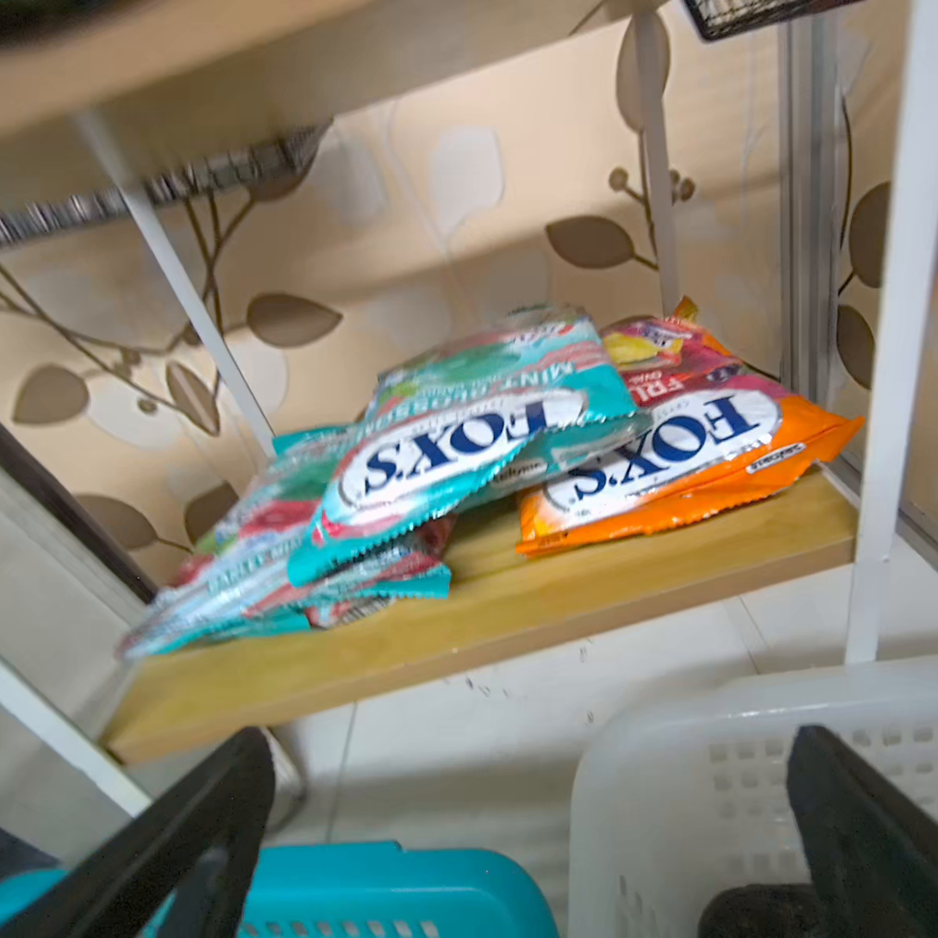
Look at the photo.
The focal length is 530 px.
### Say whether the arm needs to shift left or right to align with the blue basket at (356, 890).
left

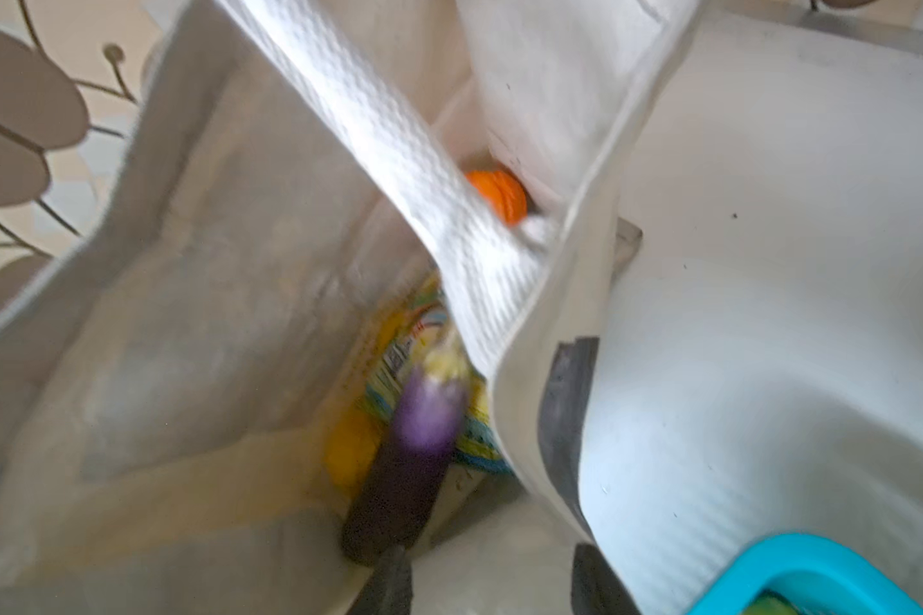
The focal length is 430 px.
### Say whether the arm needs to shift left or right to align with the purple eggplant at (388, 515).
left

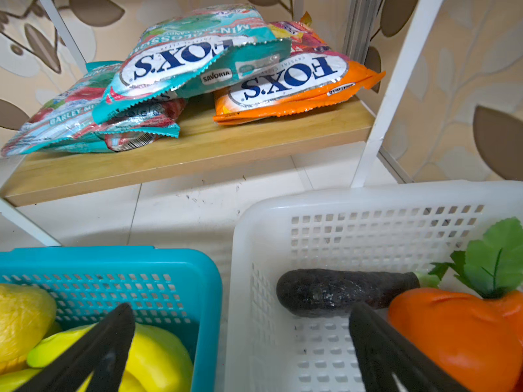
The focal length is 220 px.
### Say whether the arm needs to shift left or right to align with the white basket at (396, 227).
right

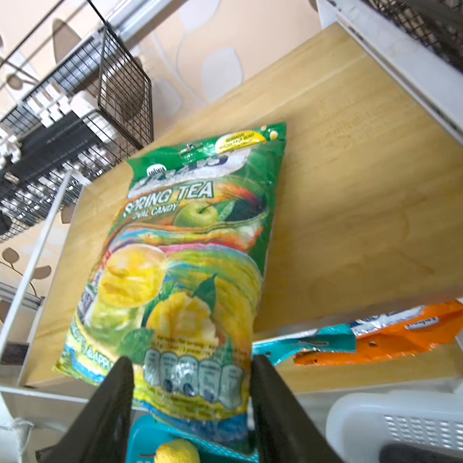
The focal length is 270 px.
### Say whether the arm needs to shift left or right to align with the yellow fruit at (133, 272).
left

